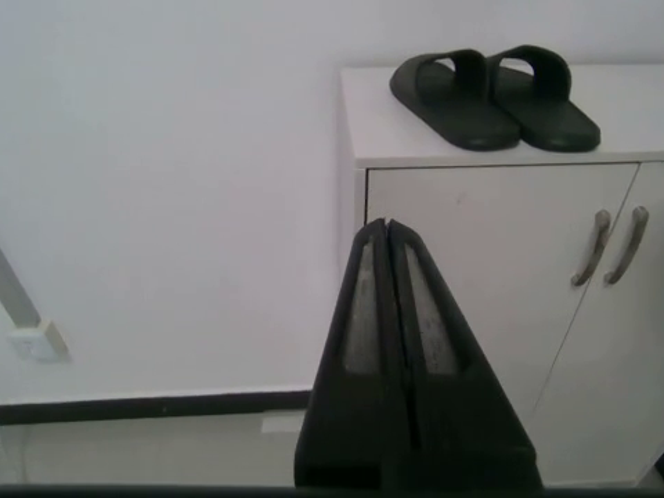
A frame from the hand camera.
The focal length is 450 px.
Camera-to-white cabinet seen at (490, 263) range? [meters]
=> 0.501 meters.
Camera-to-black slippers seen at (497, 101) range? [meters]
=> 0.497 meters.
Camera-to-point at (165, 368) range? [meters]
=> 1.010 meters.
Camera-to-point at (462, 96) range? [meters]
=> 0.503 meters.
Camera-to-point at (43, 415) range? [meters]
=> 1.054 meters.
Camera-to-point at (363, 68) range? [meters]
=> 0.685 meters.
From the black slippers seen at (497, 101), how far is the white cabinet seen at (490, 263)? [meters]
=> 0.182 meters.
How far back from the lens is the point at (298, 338)? [meters]
=> 0.982 meters.
